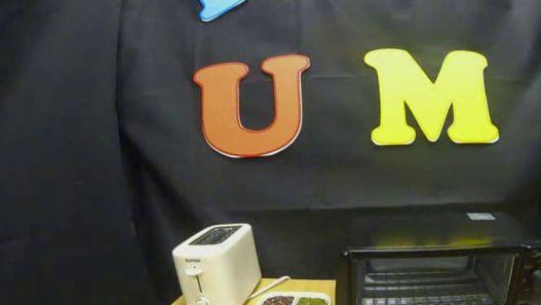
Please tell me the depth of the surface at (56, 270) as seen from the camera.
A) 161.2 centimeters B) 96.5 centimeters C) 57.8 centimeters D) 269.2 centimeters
C
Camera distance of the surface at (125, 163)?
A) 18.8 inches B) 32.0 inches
B
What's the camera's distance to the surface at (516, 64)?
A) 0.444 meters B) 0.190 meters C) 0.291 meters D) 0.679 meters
D
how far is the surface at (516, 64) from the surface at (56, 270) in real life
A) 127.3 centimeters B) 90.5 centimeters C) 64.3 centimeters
A
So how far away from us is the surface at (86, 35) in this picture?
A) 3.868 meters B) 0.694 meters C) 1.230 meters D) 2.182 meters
B
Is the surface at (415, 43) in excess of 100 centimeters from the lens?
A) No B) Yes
A
